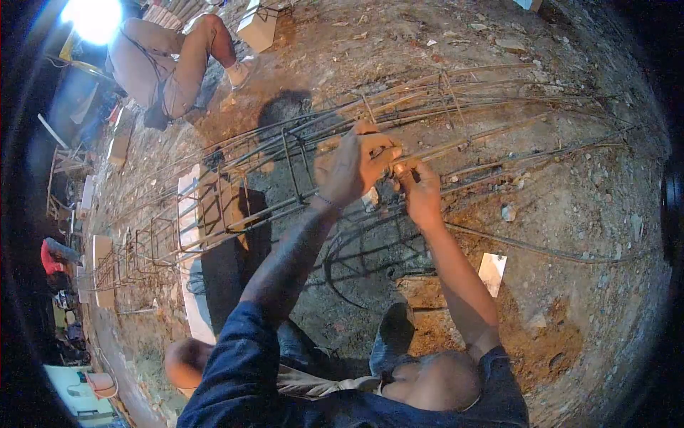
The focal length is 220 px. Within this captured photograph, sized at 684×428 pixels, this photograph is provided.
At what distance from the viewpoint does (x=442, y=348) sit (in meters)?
0.49

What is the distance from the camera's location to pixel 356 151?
275 millimetres

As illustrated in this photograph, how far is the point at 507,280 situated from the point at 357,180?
54.5 centimetres

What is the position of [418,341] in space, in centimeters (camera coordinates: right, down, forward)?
(20.8, 36.4, 50.9)

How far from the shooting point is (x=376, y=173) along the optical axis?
0.950 ft

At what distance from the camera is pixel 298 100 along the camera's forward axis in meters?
0.76

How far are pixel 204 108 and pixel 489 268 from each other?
4.739ft

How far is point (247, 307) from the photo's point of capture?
0.830 ft

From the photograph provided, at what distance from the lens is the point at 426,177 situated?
0.32 meters

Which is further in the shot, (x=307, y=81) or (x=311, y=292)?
(x=307, y=81)

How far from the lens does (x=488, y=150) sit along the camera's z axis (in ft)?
1.80

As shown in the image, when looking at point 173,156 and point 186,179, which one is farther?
point 173,156

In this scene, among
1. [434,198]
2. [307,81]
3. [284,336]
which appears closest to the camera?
[434,198]

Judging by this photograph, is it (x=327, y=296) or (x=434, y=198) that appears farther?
(x=327, y=296)

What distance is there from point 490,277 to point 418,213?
379 millimetres

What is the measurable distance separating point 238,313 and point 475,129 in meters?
0.78

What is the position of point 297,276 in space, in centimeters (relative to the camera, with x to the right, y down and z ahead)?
(-6.4, 8.9, 28.8)

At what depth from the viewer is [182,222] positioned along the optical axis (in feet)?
1.71

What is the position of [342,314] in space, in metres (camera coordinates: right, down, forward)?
(-0.004, 0.283, 0.557)

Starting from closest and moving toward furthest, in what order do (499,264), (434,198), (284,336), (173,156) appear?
(434,198) → (499,264) → (284,336) → (173,156)

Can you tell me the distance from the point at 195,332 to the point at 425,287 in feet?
2.14

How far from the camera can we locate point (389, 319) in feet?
1.62

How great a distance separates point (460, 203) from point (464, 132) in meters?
0.25
